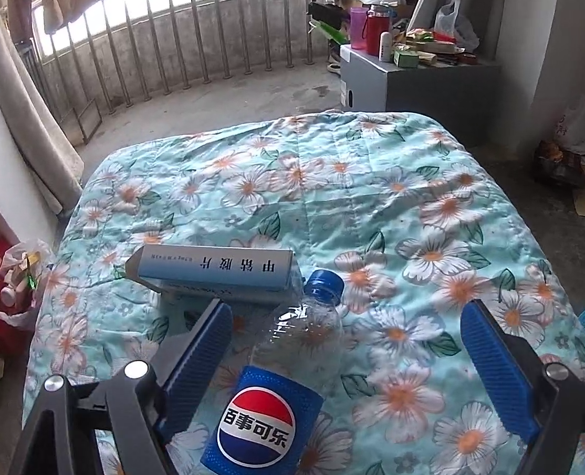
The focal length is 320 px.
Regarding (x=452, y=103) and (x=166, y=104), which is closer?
(x=452, y=103)

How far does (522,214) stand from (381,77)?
0.707 meters

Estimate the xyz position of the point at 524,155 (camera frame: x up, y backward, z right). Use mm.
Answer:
(370, -1156, 1047)

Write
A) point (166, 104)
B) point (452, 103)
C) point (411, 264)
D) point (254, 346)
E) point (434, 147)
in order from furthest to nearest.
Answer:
1. point (166, 104)
2. point (452, 103)
3. point (434, 147)
4. point (411, 264)
5. point (254, 346)

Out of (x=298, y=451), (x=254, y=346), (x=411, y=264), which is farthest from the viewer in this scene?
(x=411, y=264)

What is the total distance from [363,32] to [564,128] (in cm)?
100.5

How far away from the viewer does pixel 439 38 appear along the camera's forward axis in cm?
98.3

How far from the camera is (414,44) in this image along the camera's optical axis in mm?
937

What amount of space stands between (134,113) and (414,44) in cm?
181.5

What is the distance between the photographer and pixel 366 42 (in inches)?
38.45

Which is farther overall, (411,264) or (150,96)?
(150,96)

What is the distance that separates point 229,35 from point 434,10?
1404 millimetres

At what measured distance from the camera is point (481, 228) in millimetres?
299

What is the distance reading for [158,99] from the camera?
6.549ft

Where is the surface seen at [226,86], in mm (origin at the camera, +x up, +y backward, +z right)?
(985, -1955, -471)

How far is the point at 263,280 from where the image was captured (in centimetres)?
23.0

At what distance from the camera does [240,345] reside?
26.5 centimetres

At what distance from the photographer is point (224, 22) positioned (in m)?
1.784

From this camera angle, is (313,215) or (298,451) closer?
(298,451)

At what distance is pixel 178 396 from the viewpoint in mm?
76

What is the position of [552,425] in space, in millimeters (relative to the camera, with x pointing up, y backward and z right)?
(-44, -44, 54)

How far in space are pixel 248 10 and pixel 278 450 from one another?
2295mm

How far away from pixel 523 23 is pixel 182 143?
1.344m
